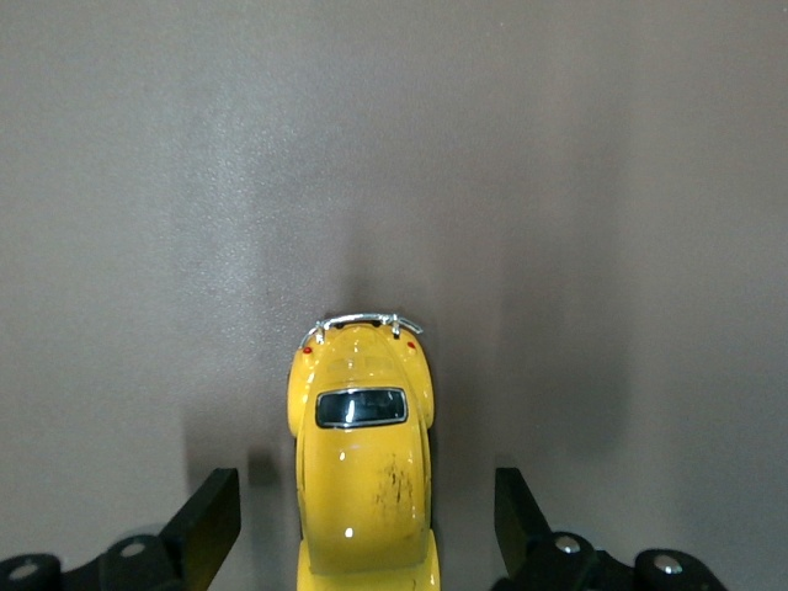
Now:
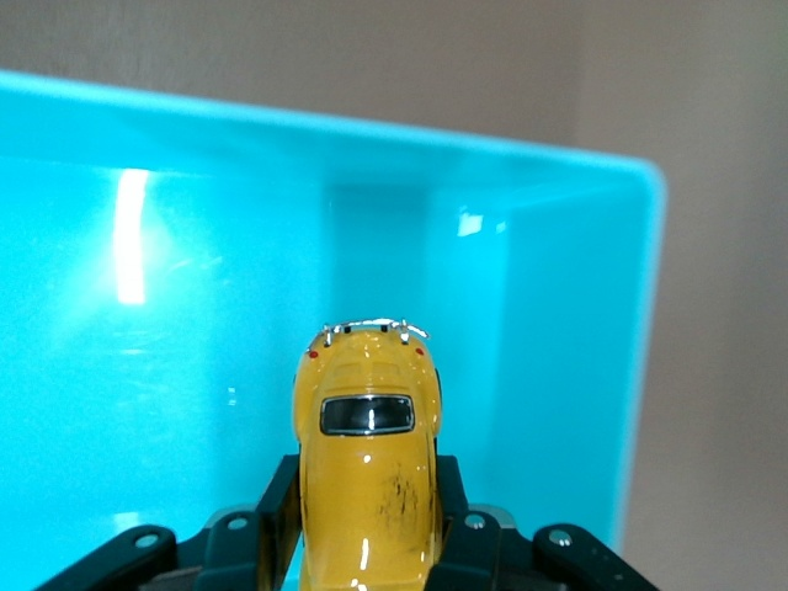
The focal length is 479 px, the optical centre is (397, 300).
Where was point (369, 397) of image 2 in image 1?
moved
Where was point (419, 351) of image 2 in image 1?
moved
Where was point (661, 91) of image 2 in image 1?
out of view
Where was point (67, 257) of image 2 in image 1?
out of view
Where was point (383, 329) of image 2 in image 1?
moved
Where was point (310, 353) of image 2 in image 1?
moved
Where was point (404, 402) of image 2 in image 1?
moved
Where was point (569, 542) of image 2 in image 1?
on the gripper
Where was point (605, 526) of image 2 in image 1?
out of view
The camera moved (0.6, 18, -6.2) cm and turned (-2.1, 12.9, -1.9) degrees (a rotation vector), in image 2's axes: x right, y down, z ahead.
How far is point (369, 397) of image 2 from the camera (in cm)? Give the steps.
In image 1: it moved, so can't triangulate
Depth by eye ≈ 12.9 cm
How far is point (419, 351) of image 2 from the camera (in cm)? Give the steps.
In image 1: it moved, so can't triangulate
Depth by eye ≈ 14.9 cm
